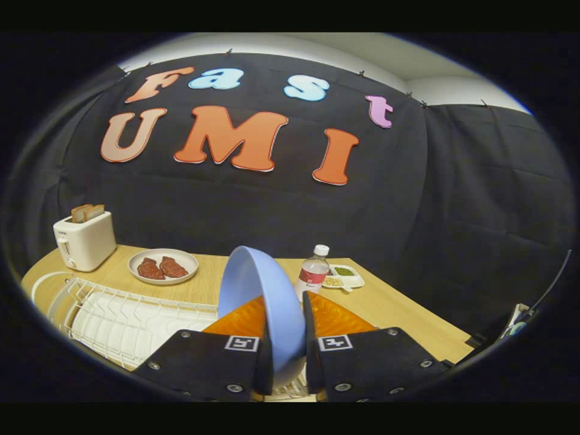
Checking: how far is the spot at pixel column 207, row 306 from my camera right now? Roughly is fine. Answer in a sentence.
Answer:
The range from the camera to the spot at pixel column 207, row 306 is 32 cm.
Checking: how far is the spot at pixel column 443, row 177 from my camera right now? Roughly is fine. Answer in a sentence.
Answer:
The range from the camera to the spot at pixel column 443, row 177 is 73 cm.
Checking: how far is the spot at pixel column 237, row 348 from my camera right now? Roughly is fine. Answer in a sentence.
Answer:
The range from the camera to the spot at pixel column 237, row 348 is 6 cm.
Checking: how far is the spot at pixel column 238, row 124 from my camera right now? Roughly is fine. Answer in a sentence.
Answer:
The range from the camera to the spot at pixel column 238, row 124 is 57 cm.
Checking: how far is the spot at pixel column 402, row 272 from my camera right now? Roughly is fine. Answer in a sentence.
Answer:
The range from the camera to the spot at pixel column 402, row 272 is 91 cm.
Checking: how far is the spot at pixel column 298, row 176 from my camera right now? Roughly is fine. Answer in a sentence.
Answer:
The range from the camera to the spot at pixel column 298, row 176 is 67 cm.
